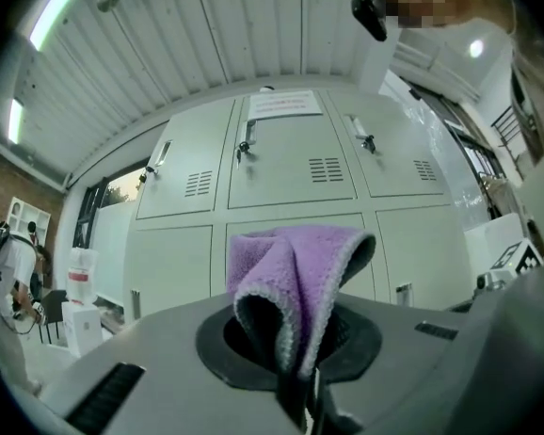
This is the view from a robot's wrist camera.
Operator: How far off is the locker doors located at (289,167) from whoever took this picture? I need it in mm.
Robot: 291 mm.
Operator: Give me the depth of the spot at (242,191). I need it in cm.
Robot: 28.7 cm.
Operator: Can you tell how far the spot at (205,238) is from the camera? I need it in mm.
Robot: 266 mm.
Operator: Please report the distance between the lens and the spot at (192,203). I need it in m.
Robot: 0.295 m.
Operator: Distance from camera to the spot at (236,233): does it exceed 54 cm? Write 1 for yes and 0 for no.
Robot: 0
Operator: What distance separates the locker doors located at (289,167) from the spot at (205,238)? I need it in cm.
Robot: 22.5 cm.
